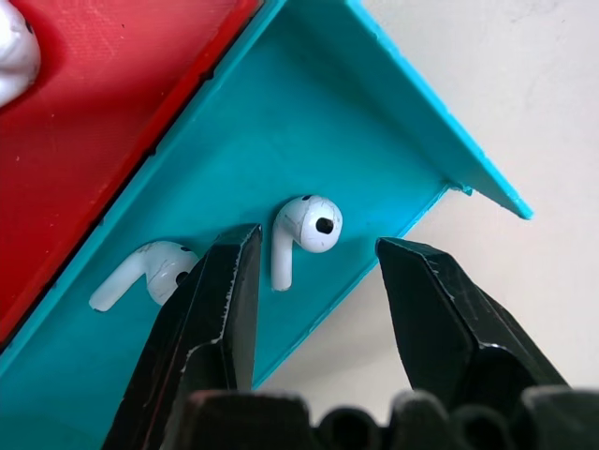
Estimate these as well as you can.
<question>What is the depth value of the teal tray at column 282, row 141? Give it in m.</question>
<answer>about 0.095 meters</answer>
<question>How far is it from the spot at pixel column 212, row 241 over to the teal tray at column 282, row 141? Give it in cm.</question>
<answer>about 3.3 centimeters</answer>
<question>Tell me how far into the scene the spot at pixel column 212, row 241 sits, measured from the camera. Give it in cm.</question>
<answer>about 10.1 centimeters</answer>
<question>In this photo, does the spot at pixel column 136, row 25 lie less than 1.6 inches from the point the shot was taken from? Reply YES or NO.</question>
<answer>NO</answer>
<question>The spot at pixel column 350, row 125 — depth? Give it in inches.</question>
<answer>about 3.8 inches</answer>
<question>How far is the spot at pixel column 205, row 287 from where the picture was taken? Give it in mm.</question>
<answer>about 71 millimeters</answer>
